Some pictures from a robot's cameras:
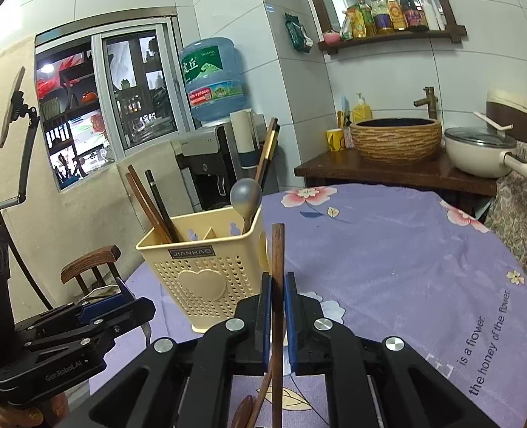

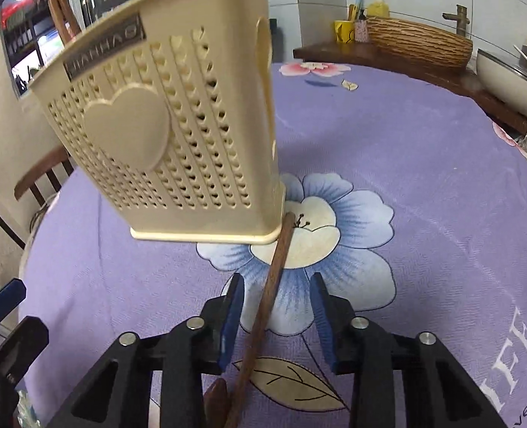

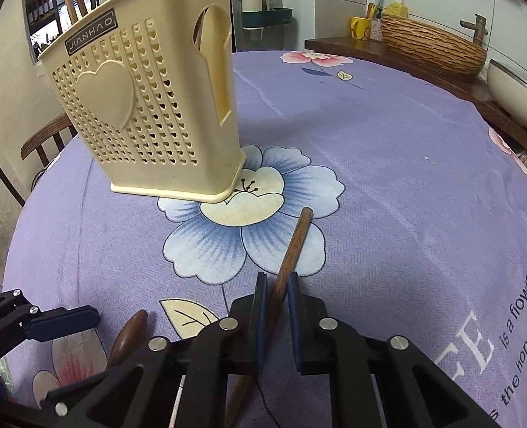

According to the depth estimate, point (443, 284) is 10.8 centimetres from the camera.
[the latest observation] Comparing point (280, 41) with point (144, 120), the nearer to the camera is point (144, 120).
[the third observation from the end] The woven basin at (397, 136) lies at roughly 64.2 centimetres from the camera.
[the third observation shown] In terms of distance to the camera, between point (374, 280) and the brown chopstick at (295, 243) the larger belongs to the brown chopstick at (295, 243).
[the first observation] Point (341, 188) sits 63.4 centimetres from the camera.
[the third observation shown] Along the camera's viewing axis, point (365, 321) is 10.6 centimetres out.
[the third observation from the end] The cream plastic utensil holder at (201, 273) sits 23.5 centimetres from the camera.
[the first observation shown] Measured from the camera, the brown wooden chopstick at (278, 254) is 12.3 centimetres away.
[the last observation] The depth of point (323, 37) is 69.3 centimetres.
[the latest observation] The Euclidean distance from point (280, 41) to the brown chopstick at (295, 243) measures 94.6 centimetres.
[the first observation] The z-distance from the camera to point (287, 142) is 101.1 centimetres.
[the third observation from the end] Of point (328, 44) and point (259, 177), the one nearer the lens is point (259, 177).
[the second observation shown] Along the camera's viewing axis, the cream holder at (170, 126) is 9.4 centimetres out.
